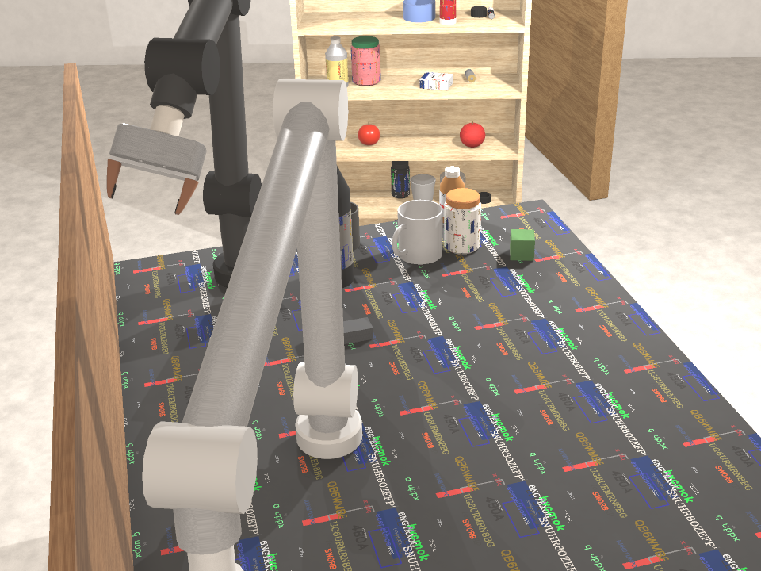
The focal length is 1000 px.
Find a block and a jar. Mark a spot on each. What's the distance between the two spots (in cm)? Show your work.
Block: pixel (521, 244), depth ≈ 191.9 cm
Jar: pixel (462, 221), depth ≈ 192.2 cm
Gap across the image ≈ 12.3 cm
Depth gap = 192.2 - 191.9 = 0.3 cm
Distance = sqrt(gap across the image^2 + depth gap^2) = sqrt(12.3^2 + 0.3^2) = 12.3 cm
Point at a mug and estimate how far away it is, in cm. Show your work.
Location: (418, 231)
Edge pixels: (417, 200), (417, 263)
Apparent span = 263 - 200 = 63 px
Real span ≈ 13.0 cm
Depth = focal length * real span / apparent span = 1000 * 13.0 / 63 = 206.3 cm
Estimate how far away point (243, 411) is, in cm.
90.9
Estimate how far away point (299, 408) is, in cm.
142.7
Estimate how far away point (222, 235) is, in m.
1.853
